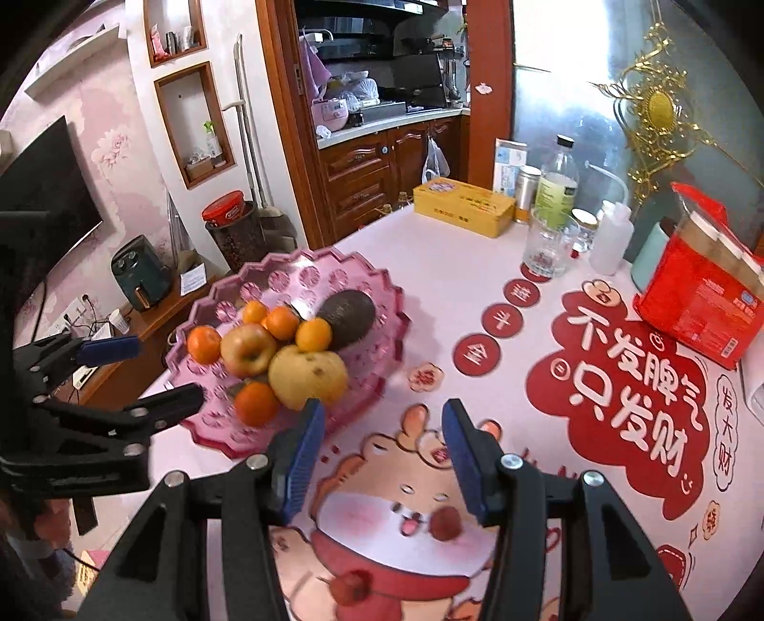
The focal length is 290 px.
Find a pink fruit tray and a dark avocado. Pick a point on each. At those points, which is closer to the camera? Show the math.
Pink fruit tray: pixel (301, 279), depth ≈ 37.1 cm
Dark avocado: pixel (348, 311), depth ≈ 28.2 cm
Compare the depths: 28.2 < 37.1
Closer: dark avocado
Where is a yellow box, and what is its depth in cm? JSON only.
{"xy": [478, 210], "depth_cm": 45.5}
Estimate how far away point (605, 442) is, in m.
0.229
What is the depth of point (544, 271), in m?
0.397
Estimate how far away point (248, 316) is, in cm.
33.2
